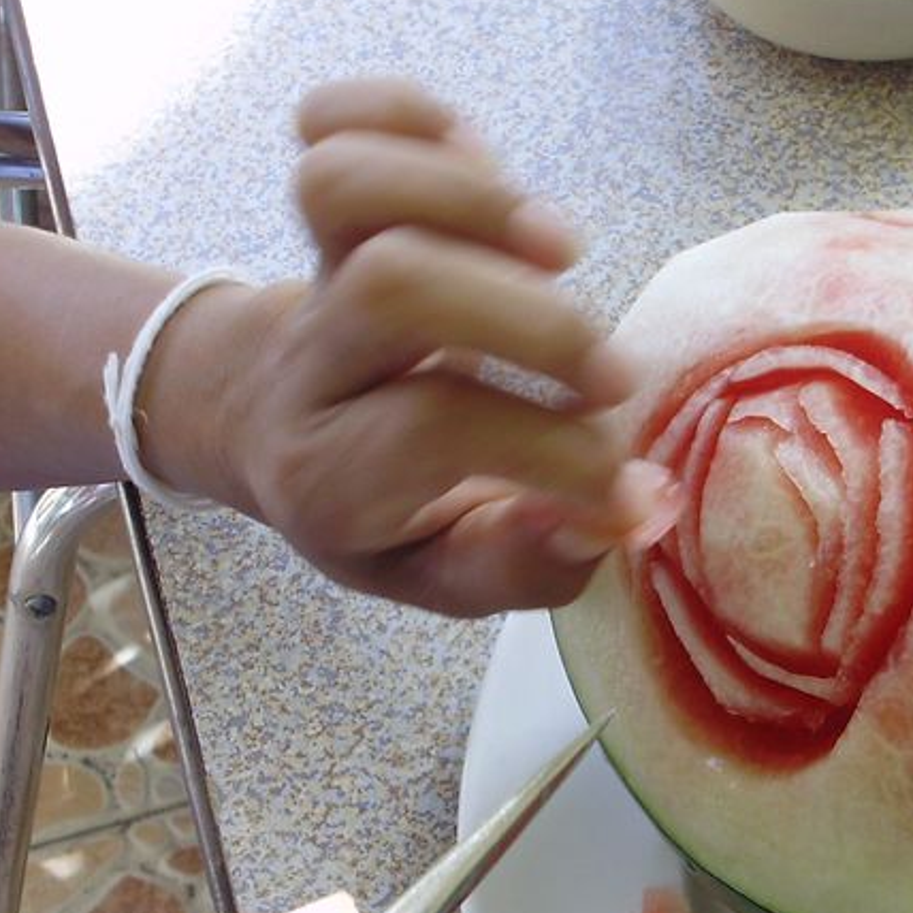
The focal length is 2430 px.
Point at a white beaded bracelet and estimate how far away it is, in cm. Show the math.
Position in the image: (137, 372)
Opposite edges: (133, 483), (195, 271)
Span in pixels = √((195 - 133)² + (483 - 271)²) = 221 px
Actual span ≈ 6.1 cm
Distance from the camera = focal length · actual span / span in pixels = 2430 · 6.1 / 221 = 67.1 cm
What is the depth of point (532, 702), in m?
0.671
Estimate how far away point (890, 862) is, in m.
0.573
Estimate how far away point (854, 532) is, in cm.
56.7
